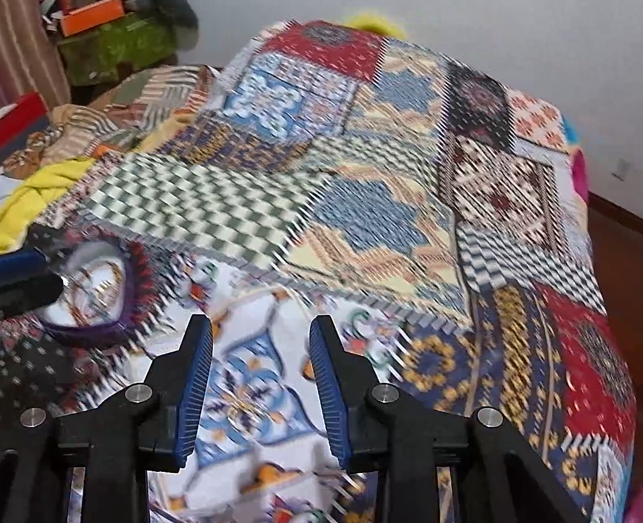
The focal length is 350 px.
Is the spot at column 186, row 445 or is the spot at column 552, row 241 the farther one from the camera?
The spot at column 552, row 241 is more distant.
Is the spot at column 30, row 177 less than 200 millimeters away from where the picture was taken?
No.
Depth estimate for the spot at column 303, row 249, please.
About 309 millimeters from the camera.
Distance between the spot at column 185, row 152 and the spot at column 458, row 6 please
Looks like 1190 millimeters.
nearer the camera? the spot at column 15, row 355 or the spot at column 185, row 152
The spot at column 15, row 355 is closer.
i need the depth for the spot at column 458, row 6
About 1003 millimeters from the camera.
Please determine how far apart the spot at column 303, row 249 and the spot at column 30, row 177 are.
Looks like 476 millimeters.
